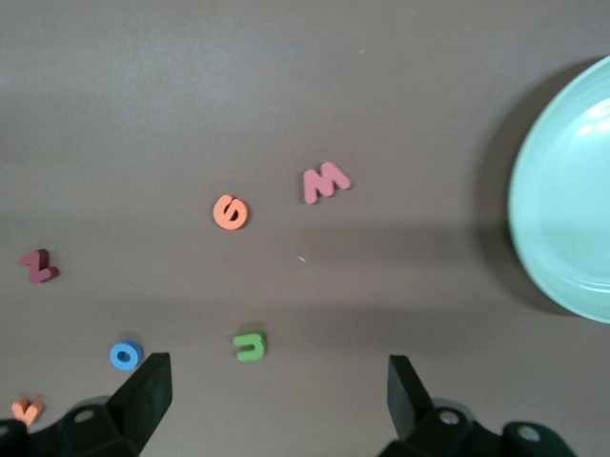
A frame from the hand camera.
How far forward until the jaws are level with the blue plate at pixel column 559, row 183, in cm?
11.5 centimetres
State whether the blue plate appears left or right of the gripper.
Right
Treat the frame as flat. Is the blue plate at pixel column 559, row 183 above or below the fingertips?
Above
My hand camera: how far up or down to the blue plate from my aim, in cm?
8.1 centimetres up
